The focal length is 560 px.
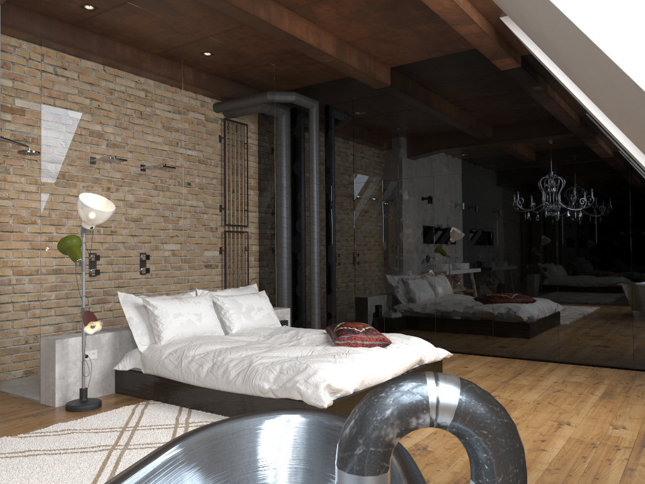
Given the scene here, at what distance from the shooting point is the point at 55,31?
4.40 meters

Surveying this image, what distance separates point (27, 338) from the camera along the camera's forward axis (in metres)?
5.21

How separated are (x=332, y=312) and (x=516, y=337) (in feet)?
7.62

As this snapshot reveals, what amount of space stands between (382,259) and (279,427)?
509 centimetres

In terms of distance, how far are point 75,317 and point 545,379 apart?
3997 millimetres

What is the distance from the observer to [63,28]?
4.45 metres

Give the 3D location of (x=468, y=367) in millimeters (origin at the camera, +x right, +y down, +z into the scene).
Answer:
(1412, 1217, 5411)

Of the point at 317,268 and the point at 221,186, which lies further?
the point at 317,268

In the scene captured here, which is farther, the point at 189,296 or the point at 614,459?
the point at 189,296

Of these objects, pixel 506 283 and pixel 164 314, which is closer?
pixel 164 314

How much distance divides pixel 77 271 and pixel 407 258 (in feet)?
12.0

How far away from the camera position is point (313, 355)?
407 cm

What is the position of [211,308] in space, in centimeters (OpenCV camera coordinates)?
(-98, 59, 494)

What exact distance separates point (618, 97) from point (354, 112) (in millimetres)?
5924

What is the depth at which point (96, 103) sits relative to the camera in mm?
4679

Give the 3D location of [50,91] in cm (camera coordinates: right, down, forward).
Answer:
(-212, -117, 436)

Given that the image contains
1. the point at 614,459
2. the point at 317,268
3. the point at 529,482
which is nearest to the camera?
the point at 529,482

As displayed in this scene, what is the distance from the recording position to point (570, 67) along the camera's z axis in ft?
6.07

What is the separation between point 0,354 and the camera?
5017 mm

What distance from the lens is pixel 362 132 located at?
697 cm

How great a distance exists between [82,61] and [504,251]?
4.44m

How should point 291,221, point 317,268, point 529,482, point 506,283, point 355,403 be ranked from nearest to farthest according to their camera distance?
point 529,482 → point 355,403 → point 506,283 → point 317,268 → point 291,221

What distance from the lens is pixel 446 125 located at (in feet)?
20.8
